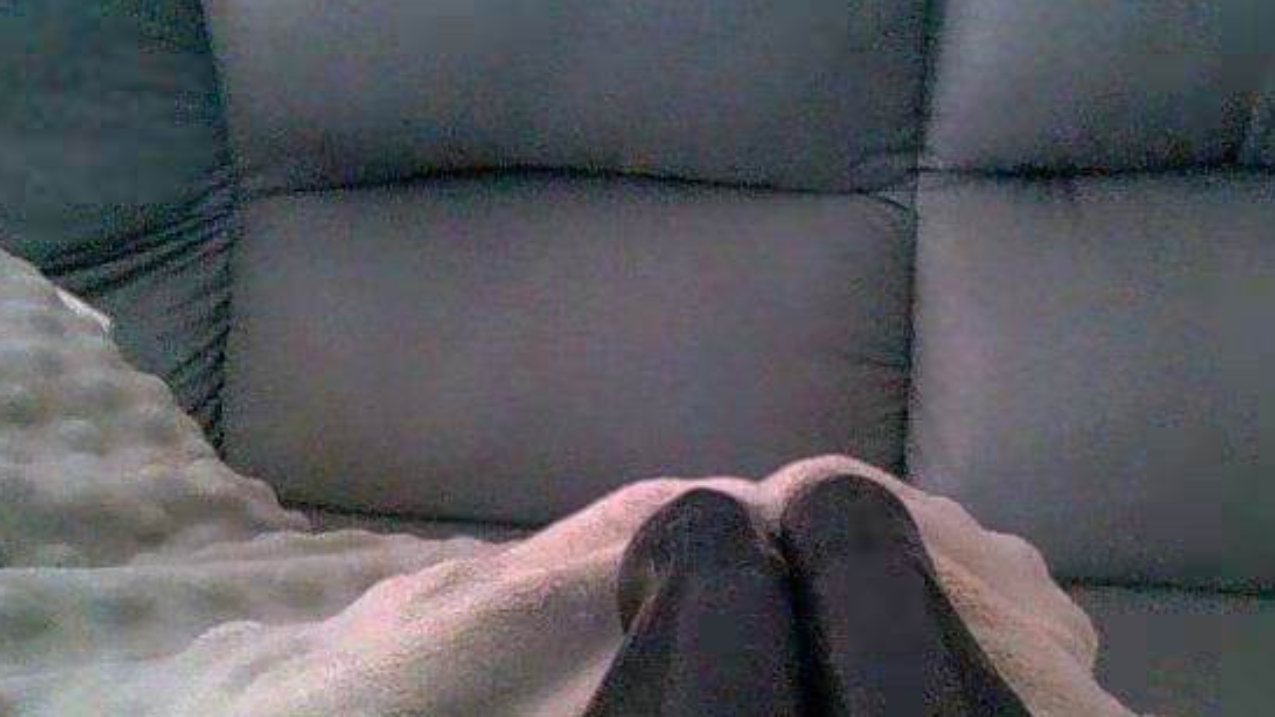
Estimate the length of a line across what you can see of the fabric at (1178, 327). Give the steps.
Physical span ≈ 27.2 cm
Edges: (1176, 582), (1180, 176)
Span in pixels = √((1180 - 1176)² + (582 - 176)²) = 406 px
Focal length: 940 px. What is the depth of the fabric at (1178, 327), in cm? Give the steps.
Depth = focal length × physical span / span in pixels = 940 × 27.2 / 406 = 63.0 cm
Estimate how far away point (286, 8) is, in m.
0.659
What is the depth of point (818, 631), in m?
0.073
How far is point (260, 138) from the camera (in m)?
0.724
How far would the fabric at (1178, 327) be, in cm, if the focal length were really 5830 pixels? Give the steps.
Depth = focal length × physical span / span in pixels = 5830 × 27.2 / 406 = 390.6 cm
